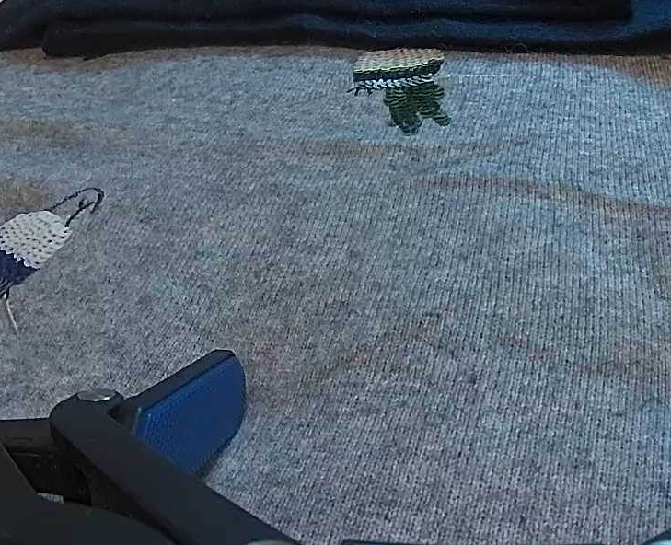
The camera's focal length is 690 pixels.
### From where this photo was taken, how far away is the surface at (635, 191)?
Maybe 6.8 in.

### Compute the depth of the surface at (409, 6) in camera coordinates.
About 10.3 in from the camera.

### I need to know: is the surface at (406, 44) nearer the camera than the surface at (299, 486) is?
no

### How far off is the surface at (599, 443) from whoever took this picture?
Estimated at 4.9 in.

